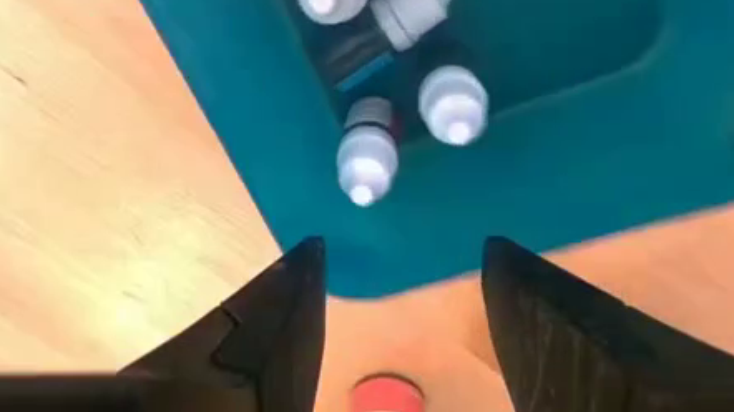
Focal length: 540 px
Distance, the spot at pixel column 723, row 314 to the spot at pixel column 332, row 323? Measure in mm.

159 millimetres

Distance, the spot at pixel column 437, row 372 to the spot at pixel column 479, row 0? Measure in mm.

163 millimetres

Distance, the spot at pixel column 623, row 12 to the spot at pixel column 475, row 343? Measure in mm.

144 millimetres

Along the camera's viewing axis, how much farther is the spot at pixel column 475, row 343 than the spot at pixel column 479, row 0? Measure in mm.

76 millimetres

